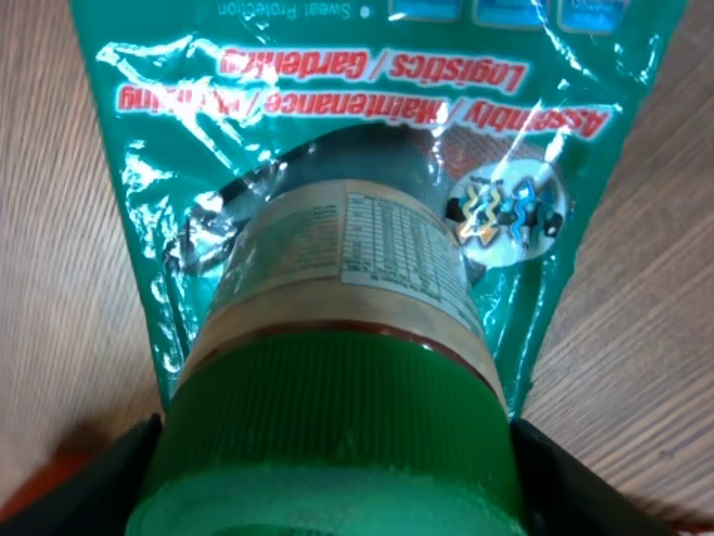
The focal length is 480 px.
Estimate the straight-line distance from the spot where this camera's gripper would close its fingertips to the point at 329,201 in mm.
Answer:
49

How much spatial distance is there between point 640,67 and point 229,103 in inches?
3.70

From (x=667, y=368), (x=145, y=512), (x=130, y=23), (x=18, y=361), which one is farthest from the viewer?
(x=18, y=361)

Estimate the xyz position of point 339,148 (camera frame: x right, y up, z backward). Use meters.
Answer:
(-0.004, 0.030, -0.120)

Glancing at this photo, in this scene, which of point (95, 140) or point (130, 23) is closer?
point (130, 23)

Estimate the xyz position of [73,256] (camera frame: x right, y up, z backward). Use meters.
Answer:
(-0.099, 0.004, -0.163)

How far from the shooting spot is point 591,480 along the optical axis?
70 mm

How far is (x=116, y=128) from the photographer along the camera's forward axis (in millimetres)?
121

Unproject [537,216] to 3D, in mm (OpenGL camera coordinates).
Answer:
(47, 13, -128)

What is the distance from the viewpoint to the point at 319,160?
4.73 inches

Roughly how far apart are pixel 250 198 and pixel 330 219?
0.138 ft

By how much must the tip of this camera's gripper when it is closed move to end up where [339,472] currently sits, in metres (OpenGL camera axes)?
(0.003, 0.010, 0.036)

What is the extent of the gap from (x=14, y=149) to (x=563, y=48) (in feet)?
0.51

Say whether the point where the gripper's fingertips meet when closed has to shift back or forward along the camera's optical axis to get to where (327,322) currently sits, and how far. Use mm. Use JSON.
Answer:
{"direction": "back", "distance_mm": 21}

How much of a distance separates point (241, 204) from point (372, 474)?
0.295 ft

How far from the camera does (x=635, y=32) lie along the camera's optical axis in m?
0.10

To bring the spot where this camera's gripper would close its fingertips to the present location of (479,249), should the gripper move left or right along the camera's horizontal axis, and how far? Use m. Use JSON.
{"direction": "right", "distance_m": 0.038}

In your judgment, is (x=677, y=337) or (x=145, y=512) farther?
(x=677, y=337)

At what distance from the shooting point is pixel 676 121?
12.4cm

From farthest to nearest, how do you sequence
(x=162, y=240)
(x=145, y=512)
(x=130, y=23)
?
(x=162, y=240), (x=130, y=23), (x=145, y=512)

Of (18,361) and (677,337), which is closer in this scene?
(677,337)

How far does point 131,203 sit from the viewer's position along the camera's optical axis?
13.3cm

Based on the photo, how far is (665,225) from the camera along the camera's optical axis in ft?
0.45

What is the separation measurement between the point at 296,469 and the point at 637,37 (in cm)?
11.0

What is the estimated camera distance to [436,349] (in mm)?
76

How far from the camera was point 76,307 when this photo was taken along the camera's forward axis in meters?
0.17

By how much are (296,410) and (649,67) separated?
10.6 cm
